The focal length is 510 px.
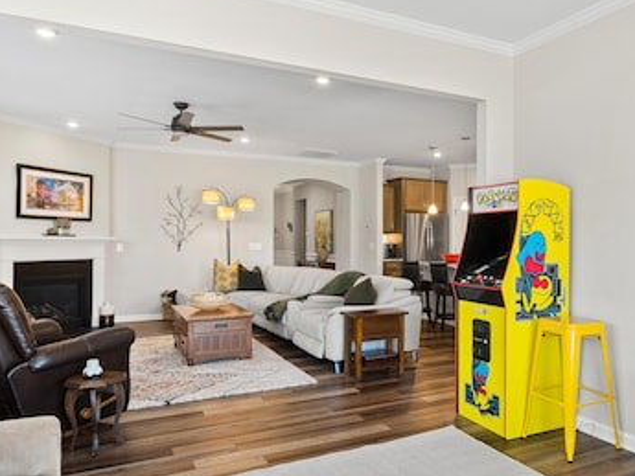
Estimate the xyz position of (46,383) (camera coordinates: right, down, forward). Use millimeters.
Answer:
(-1525, 854, 3275)

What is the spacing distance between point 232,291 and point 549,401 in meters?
5.73

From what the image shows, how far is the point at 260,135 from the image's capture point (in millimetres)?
7215

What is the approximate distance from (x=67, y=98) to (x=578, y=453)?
575 cm

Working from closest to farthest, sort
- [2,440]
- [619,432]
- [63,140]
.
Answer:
[2,440]
[619,432]
[63,140]

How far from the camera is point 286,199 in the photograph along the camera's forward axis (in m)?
12.5

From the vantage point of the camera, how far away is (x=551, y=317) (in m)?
3.18

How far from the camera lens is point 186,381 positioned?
4753mm

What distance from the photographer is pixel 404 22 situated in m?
3.48

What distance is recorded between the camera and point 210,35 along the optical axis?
311 centimetres

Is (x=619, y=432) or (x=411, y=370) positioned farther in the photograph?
(x=411, y=370)

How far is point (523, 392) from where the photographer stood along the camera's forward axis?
3.11 metres

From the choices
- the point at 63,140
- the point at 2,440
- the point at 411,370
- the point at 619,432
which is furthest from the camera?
the point at 63,140

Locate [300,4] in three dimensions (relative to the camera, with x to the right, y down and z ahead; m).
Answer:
(-0.07, -1.45, 3.28)

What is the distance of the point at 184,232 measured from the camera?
28.0 ft

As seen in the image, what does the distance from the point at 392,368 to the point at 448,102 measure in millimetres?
2761

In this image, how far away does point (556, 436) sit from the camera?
10.2ft

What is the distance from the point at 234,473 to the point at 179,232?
6.00 meters

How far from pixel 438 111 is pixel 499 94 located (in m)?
1.67

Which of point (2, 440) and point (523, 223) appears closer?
point (2, 440)

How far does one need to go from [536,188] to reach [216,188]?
20.4 feet

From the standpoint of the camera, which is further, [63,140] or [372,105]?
[63,140]

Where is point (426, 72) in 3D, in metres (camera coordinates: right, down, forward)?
(0.79, -1.17, 3.56)
